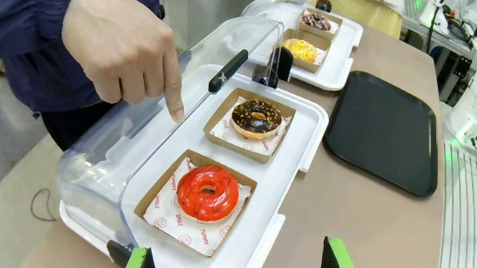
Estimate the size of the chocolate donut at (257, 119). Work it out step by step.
Real span ≈ 9.1 cm
Opposite edges: (234, 108), (277, 130)
Span in the image = sqrt((277 - 234)^2 + (130 - 108)^2) = 48 px
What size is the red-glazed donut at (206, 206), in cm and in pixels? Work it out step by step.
Real span ≈ 8.9 cm
Opposite edges: (177, 193), (238, 193)
Span in the image = 238 - 177 = 61 px
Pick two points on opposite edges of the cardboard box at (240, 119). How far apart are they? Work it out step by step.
Real span ≈ 13.8 cm
Opposite edges: (216, 110), (284, 138)
Span in the image = sqrt((284 - 216)^2 + (138 - 110)^2) = 74 px
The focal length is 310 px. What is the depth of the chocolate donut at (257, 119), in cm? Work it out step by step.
Depth = focal length * real span / span in the image = 310 * 9.1 / 48 = 58.8 cm
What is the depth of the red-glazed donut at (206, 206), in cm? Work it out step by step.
Depth = focal length * real span / span in the image = 310 * 8.9 / 61 = 45.2 cm
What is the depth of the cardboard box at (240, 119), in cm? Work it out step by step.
Depth = focal length * real span / span in the image = 310 * 13.8 / 74 = 57.8 cm
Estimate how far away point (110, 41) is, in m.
0.233
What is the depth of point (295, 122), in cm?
60.0
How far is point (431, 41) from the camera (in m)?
1.534
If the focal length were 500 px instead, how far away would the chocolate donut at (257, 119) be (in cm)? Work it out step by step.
Depth = focal length * real span / span in the image = 500 * 9.1 / 48 = 94.8 cm
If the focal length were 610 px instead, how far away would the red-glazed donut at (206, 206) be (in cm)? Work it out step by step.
Depth = focal length * real span / span in the image = 610 * 8.9 / 61 = 89.0 cm
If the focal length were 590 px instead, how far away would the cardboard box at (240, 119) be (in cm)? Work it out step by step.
Depth = focal length * real span / span in the image = 590 * 13.8 / 74 = 110.0 cm
